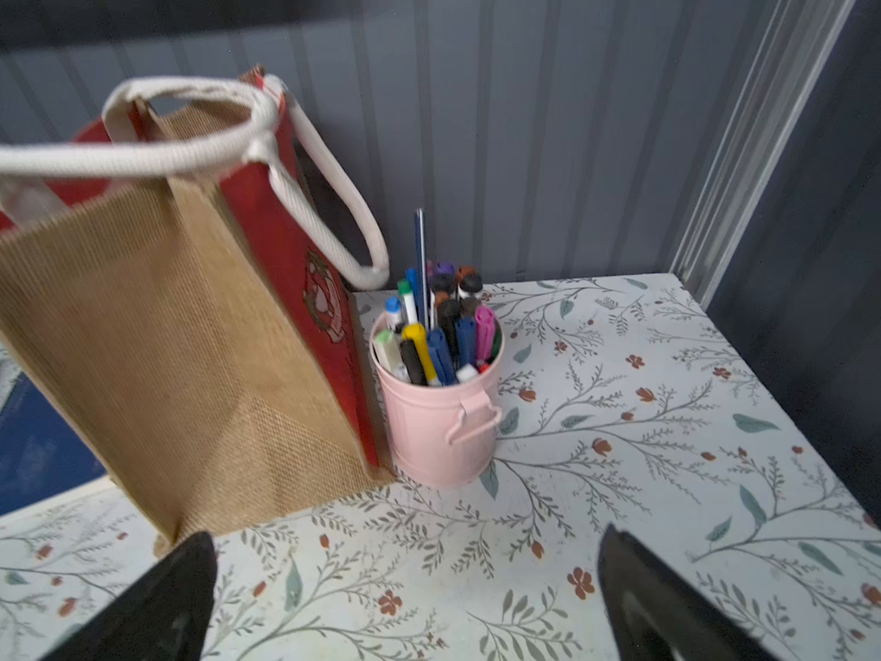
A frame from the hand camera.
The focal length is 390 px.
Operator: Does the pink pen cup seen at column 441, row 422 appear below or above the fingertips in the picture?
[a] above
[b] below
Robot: [a] above
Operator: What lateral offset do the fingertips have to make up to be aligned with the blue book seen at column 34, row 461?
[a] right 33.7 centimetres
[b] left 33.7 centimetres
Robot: [b] left 33.7 centimetres
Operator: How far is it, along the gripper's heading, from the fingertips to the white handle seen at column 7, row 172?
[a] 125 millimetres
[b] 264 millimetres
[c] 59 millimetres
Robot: [a] 125 millimetres
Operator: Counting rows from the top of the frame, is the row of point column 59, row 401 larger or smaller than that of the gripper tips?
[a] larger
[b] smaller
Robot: [b] smaller
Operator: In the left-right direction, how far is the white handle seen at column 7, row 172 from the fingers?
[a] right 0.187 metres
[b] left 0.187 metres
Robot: [b] left 0.187 metres
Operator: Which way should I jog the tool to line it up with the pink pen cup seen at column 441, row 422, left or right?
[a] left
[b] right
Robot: [b] right
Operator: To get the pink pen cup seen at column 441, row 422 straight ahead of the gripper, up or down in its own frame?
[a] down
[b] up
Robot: [a] down
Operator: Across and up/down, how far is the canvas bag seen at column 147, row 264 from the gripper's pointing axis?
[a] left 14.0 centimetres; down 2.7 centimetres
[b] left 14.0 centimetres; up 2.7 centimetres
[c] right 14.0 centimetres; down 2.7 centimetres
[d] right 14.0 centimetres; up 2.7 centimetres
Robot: [b] left 14.0 centimetres; up 2.7 centimetres
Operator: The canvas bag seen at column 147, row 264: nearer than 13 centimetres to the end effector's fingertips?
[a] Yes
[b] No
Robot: [b] No
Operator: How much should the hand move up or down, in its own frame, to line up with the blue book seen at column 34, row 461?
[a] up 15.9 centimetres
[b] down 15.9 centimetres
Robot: [b] down 15.9 centimetres
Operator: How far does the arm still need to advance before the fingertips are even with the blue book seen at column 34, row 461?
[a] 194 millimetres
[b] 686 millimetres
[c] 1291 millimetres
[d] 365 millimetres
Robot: [a] 194 millimetres
